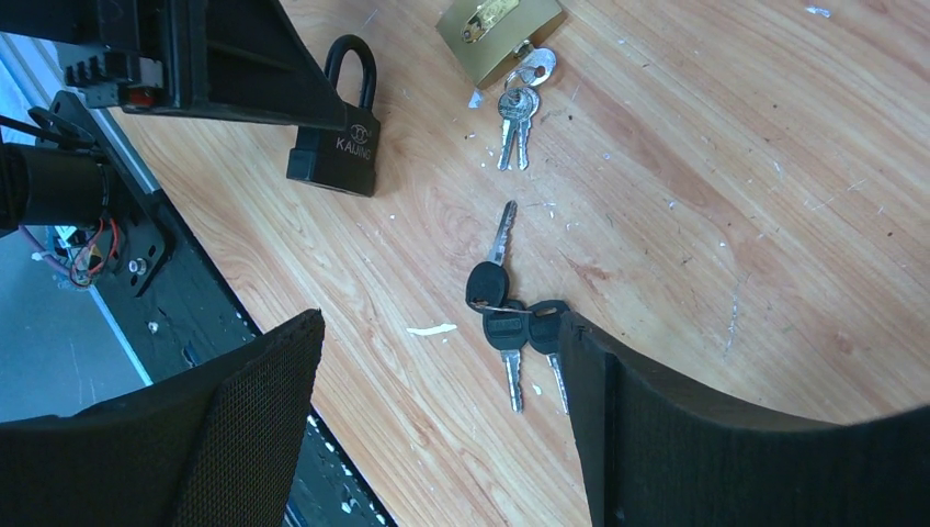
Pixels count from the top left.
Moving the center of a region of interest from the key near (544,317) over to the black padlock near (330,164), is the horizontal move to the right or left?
left

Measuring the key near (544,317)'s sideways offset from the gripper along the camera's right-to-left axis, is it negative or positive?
negative

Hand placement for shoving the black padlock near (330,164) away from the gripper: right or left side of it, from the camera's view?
right

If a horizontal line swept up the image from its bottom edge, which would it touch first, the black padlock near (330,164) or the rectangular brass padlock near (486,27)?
the black padlock

